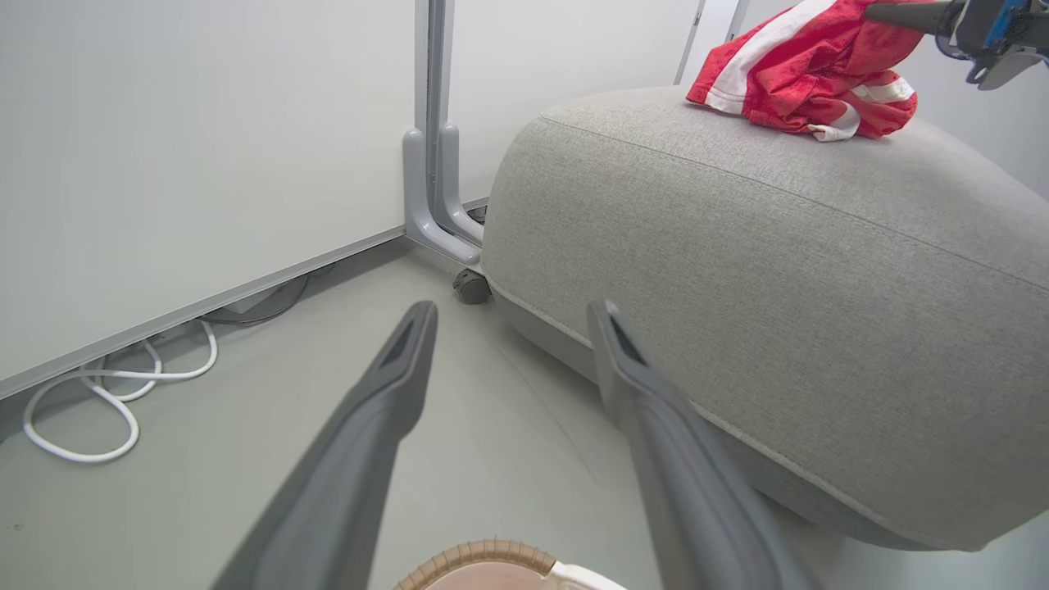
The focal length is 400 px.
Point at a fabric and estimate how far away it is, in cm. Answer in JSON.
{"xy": [799, 76], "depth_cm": 34.5}
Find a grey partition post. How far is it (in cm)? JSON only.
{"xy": [424, 230], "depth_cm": 70.0}
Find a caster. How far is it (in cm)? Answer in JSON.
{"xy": [471, 283], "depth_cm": 65.8}
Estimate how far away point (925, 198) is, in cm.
28.3
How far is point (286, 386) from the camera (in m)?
0.492
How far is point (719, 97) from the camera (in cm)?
39.0
